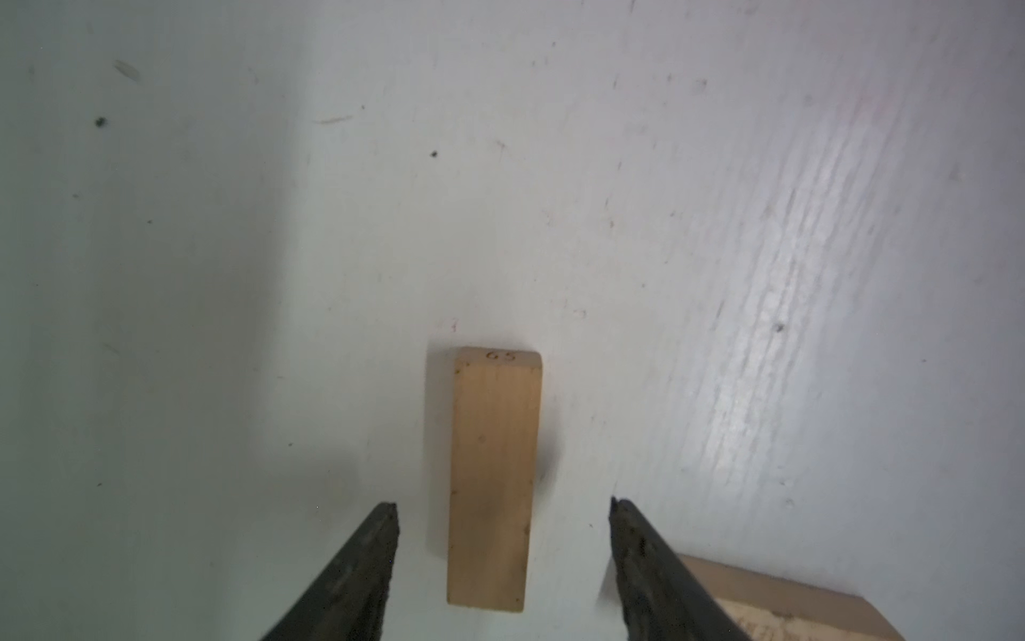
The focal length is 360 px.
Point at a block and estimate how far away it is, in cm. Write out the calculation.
Pixel: (496, 412)
Endpoints: (451, 477), (533, 482)
Size in pixels = sqrt((533 - 451)^2 + (482 - 477)^2) = 82 px
True size ≈ 2.4 cm
Distance = focal length * true size / size in pixels = 360 * 2.4 / 82 = 10.5 cm
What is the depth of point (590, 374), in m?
0.109
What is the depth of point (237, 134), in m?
0.104
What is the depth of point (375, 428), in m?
0.118
